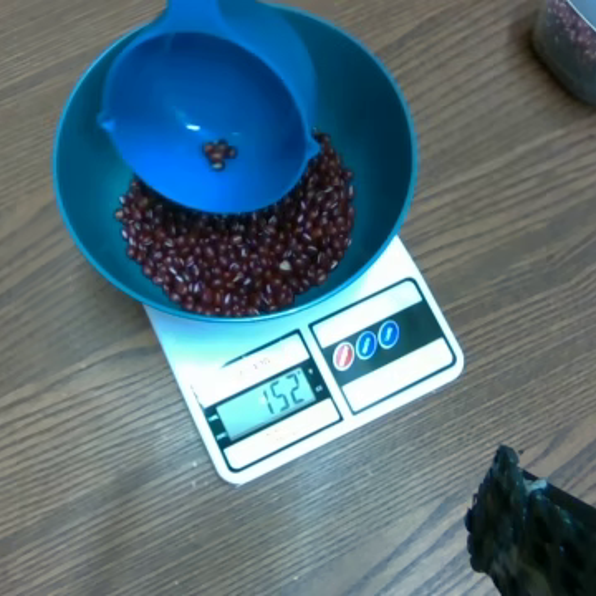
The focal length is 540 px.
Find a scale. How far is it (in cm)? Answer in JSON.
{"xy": [288, 379], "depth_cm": 29.9}
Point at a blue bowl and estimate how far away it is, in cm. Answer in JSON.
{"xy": [363, 113], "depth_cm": 27.8}
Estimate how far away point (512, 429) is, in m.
0.304
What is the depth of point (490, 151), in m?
0.357
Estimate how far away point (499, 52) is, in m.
0.381
